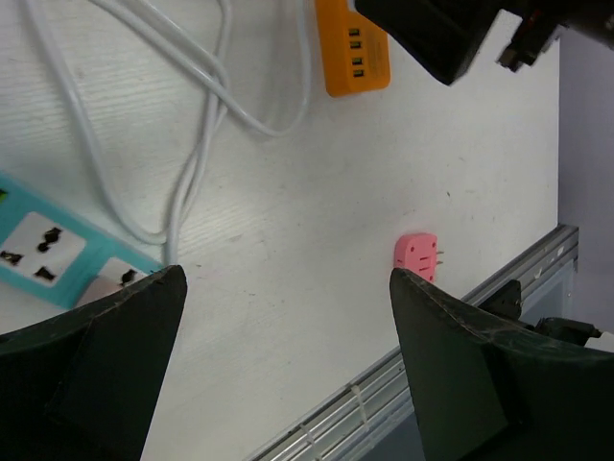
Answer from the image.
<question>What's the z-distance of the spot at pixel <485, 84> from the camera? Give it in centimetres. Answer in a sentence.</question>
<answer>The camera is separated from the spot at pixel <485, 84> by 45.5 cm.</answer>
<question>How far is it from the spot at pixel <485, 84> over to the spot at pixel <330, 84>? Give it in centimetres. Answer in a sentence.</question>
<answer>The vector from the spot at pixel <485, 84> to the spot at pixel <330, 84> has a length of 24.4 cm.</answer>
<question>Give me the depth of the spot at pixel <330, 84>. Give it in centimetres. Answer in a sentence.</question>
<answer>In this image, the depth of the spot at pixel <330, 84> is roughly 32.6 cm.</answer>
